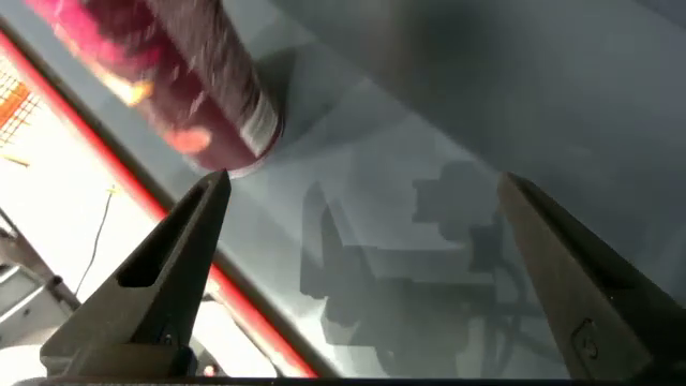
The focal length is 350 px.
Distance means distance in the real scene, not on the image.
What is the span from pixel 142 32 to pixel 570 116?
0.783ft

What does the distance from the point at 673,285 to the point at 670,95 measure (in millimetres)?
121

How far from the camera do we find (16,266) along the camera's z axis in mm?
340

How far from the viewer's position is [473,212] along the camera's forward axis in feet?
0.69

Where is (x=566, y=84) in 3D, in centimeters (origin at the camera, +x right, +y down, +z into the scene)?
(14.9, -7.2, 23.0)

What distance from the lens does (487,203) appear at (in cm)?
21.0

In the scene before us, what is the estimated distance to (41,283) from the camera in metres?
0.35

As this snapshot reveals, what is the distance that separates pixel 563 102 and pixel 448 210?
0.353 feet

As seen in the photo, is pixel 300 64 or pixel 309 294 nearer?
pixel 309 294

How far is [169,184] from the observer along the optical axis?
21.8cm

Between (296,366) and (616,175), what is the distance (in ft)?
0.72

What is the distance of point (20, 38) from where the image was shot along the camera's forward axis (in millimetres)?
259

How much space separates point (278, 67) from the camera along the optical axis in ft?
0.80

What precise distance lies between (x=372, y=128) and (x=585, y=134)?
13.4cm

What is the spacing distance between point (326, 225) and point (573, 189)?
0.15 m

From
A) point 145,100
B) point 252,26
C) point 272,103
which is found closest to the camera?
point 145,100

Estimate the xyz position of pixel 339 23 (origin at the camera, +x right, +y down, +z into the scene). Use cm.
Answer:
(-0.2, -12.3, 25.4)

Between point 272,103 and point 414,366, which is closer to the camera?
point 414,366

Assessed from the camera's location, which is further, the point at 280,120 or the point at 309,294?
the point at 280,120

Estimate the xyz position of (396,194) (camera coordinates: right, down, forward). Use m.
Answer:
(0.033, 0.001, 0.215)

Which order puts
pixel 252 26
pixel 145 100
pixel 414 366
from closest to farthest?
pixel 145 100 < pixel 414 366 < pixel 252 26

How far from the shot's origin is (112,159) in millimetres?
221

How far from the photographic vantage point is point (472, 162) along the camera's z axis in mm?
218
